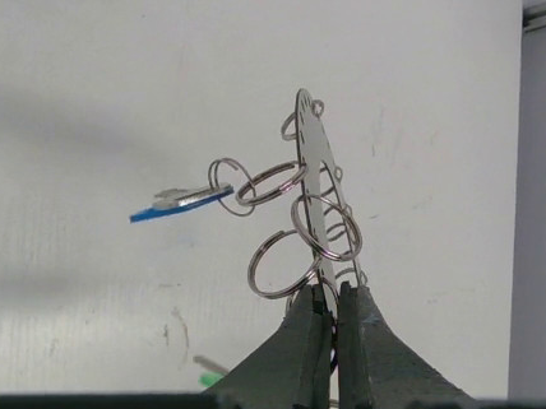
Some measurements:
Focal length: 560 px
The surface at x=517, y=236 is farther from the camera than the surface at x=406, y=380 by 678 mm.
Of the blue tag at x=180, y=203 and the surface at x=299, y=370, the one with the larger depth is the blue tag at x=180, y=203.
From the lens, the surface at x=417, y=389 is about 75 mm away.
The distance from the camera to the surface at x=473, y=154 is 666 mm.
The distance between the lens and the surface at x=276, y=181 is 491 mm.
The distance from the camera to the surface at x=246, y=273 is 465 mm.
